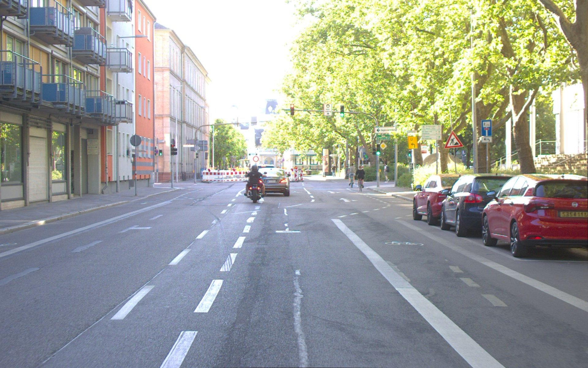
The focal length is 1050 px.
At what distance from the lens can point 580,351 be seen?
30.0ft

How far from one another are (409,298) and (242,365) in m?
4.73

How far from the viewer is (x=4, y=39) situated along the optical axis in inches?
1353

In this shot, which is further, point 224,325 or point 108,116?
point 108,116

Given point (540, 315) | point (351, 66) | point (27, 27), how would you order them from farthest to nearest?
point (351, 66)
point (27, 27)
point (540, 315)

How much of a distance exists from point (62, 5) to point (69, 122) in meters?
4.92

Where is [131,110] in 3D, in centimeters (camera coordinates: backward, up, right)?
(-5545, 365, -847)

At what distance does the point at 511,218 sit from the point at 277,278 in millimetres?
6712

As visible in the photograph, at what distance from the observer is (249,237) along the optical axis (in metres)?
23.1

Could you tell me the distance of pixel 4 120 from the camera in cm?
3434

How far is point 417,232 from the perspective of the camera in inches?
1002

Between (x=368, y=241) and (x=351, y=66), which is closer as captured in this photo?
(x=368, y=241)

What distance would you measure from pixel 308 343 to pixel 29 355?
93.1 inches

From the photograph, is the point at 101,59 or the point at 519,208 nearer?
the point at 519,208

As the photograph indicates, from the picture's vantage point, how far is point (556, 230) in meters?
18.0

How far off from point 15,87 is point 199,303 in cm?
2044

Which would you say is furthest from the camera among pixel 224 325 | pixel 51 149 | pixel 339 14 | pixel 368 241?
pixel 339 14

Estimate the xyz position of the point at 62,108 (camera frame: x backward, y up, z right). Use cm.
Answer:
(-3873, 264, -849)

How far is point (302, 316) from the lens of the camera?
1097 centimetres

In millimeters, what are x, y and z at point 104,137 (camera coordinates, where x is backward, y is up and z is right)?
(-54336, 2195, -9701)

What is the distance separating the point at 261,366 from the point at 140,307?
11.7ft

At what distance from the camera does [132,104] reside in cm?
5542

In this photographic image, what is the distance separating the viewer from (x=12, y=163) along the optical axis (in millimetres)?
38686
